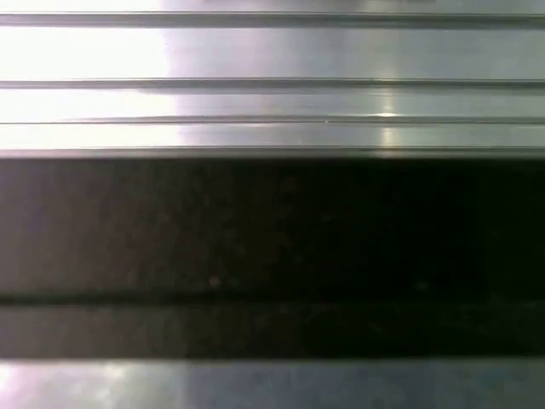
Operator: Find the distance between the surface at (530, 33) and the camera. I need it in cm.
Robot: 20.0 centimeters.
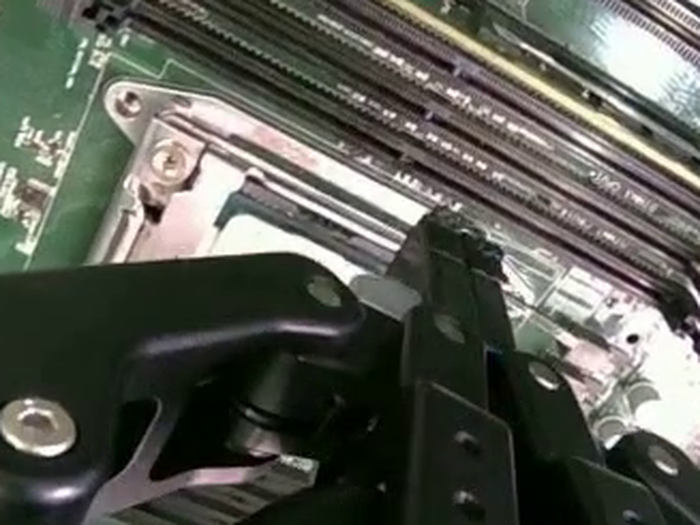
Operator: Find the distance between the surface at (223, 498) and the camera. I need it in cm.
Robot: 22.2 centimeters.
